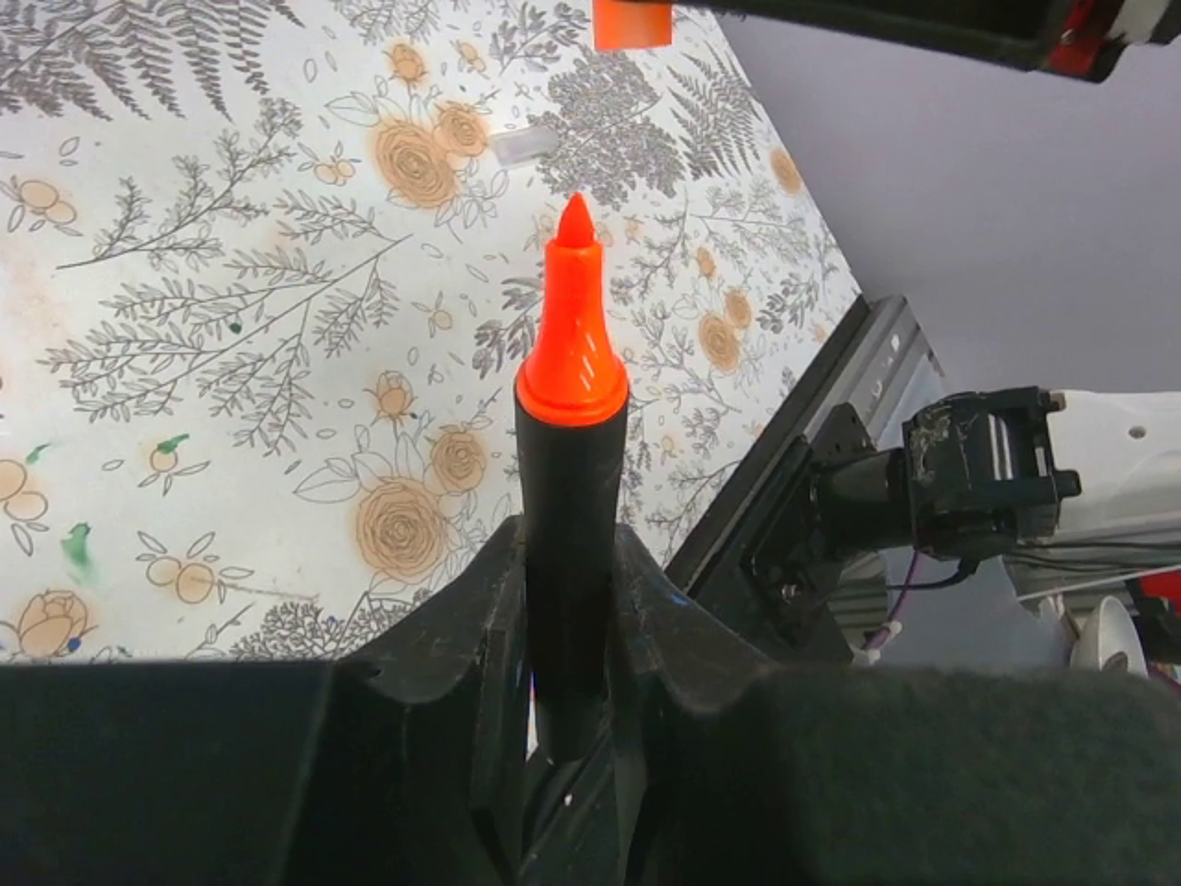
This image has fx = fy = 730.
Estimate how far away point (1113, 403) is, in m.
0.362
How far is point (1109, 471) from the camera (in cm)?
35.3
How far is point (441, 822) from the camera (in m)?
0.057
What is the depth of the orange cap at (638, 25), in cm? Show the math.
True size ≈ 1.5 cm
Opposite edges: (593, 25), (670, 25)
Apparent size = 670 - 593 = 77 px
Depth = focal length · true size / apparent size = 730 · 1.5 / 77 = 14.2 cm
